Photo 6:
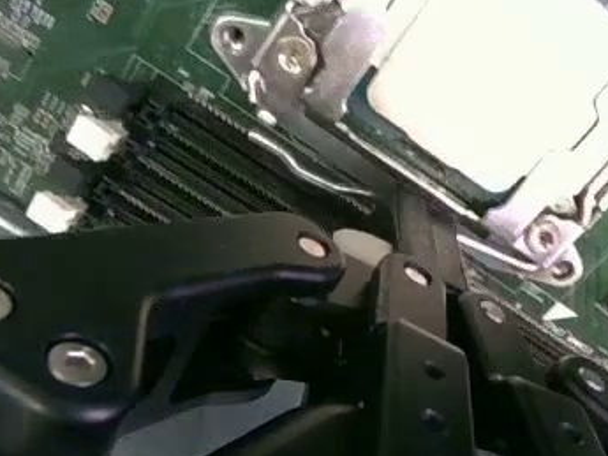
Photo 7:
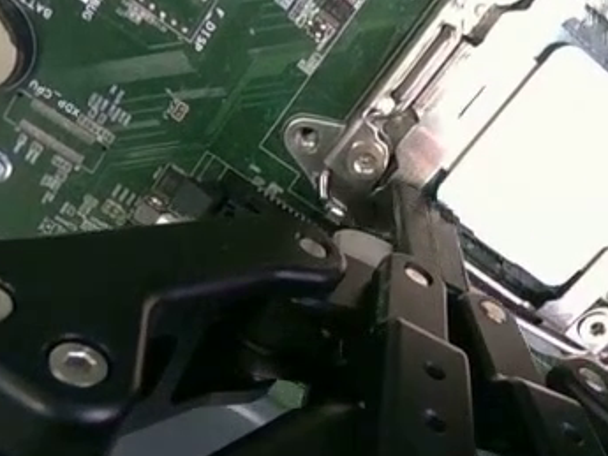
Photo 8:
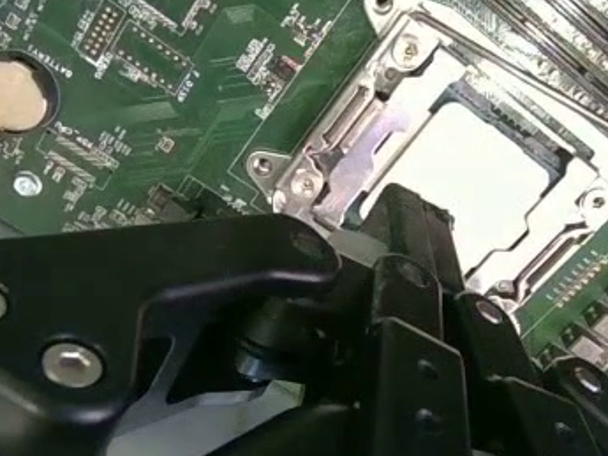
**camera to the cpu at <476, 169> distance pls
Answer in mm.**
193 millimeters

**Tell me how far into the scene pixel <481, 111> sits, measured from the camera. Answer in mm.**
191 millimeters

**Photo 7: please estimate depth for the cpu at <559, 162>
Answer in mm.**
146 millimeters

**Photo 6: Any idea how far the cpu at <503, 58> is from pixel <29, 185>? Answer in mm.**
113 millimeters

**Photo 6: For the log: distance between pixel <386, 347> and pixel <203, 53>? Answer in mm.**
89 millimeters

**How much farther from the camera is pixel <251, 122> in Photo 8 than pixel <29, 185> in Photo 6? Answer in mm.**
29 millimeters

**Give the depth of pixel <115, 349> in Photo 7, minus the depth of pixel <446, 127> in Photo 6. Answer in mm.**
-73 millimeters

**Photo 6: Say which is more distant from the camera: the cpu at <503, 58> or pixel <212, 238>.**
the cpu at <503, 58>

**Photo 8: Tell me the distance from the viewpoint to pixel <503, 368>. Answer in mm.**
107 millimeters

